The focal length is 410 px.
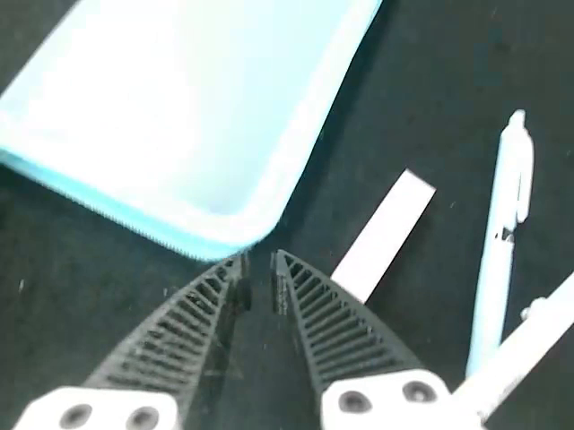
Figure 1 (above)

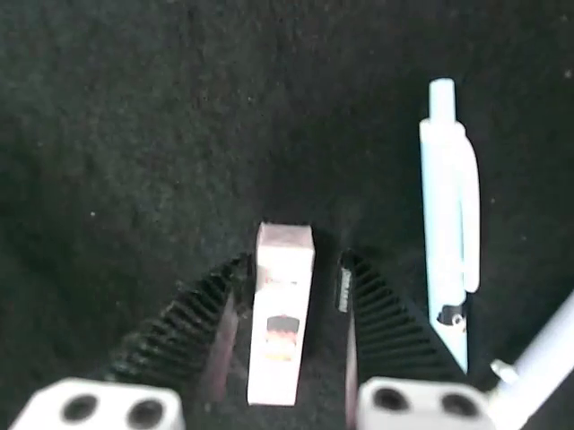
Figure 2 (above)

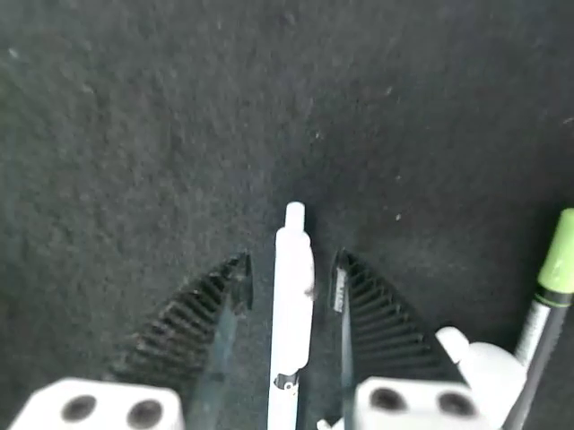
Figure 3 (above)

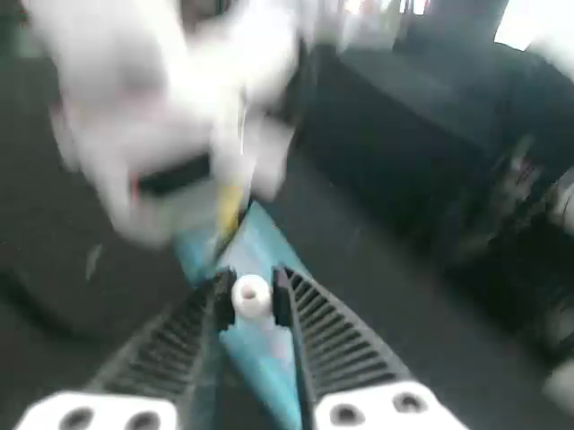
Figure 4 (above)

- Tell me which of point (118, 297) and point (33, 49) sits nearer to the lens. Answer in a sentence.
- Of point (33, 49) and point (118, 297), the one nearer the lens is point (118, 297).
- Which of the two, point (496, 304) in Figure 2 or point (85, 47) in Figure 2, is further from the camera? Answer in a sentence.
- Of point (496, 304) in Figure 2 and point (85, 47) in Figure 2, the more remote from the camera is point (496, 304) in Figure 2.
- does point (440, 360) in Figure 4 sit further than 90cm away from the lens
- nope
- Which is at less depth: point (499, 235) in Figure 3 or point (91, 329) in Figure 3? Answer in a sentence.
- Between point (91, 329) in Figure 3 and point (499, 235) in Figure 3, the nearer to the camera turns out to be point (499, 235) in Figure 3.
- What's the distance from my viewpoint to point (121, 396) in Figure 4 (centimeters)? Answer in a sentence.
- Point (121, 396) in Figure 4 is at a depth of 7.6cm.
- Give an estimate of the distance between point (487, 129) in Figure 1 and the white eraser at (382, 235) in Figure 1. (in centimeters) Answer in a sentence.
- Measured in 3D, the distance from point (487, 129) in Figure 1 to the white eraser at (382, 235) in Figure 1 is 9.0cm.
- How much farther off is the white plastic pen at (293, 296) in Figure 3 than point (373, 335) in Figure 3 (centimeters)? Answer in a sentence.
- The white plastic pen at (293, 296) in Figure 3 is more remote from the camera than point (373, 335) in Figure 3 by 3.1cm.
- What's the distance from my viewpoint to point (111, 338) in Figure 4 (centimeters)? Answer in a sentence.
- In camera coordinates, point (111, 338) in Figure 4 has a depth of 26.5cm.
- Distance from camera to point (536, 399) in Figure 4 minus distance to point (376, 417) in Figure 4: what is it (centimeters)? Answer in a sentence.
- How much farther point (536, 399) in Figure 4 is than point (376, 417) in Figure 4 from the camera: 33.1cm.
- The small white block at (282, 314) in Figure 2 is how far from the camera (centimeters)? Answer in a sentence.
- Judging by eye, the small white block at (282, 314) in Figure 2 is 12.6cm from the camera.
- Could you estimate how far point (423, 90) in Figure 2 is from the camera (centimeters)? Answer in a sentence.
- From where the picture was taken, point (423, 90) in Figure 2 is about 11.1cm away.
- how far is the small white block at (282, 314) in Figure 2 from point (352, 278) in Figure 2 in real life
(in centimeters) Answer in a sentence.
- As the crow flies, point (352, 278) in Figure 2 to the small white block at (282, 314) in Figure 2 is 2.7cm.
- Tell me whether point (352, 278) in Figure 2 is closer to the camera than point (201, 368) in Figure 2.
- nope
